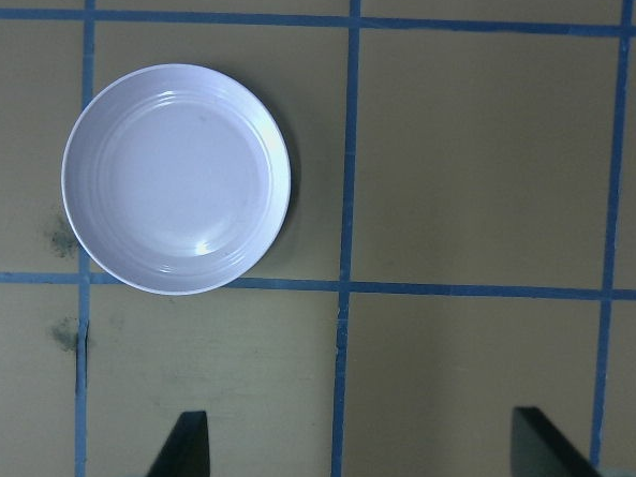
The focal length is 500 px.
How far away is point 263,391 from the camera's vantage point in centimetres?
46.2

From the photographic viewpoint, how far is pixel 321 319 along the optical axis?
1.504 feet

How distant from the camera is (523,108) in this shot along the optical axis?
448 mm

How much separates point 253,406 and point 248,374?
3.1cm

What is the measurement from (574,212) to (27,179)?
0.50 m

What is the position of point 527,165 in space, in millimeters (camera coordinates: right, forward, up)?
(190, 450, 66)

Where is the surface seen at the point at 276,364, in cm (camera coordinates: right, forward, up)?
(-3.9, 46.1, -11.8)

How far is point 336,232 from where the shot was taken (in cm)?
45.5

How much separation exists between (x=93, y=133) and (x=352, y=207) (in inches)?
9.43

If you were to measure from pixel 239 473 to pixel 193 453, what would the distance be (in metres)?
0.38

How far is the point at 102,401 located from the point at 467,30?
0.48m

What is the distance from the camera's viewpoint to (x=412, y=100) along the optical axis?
45.0 cm

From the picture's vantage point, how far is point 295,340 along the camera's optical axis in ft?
1.51

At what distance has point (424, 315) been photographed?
45.7 centimetres

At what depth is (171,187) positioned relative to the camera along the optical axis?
454 millimetres

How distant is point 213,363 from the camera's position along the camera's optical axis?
462 mm

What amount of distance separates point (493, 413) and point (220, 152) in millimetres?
348

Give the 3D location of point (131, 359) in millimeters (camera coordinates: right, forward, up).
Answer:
(-174, 463, -113)
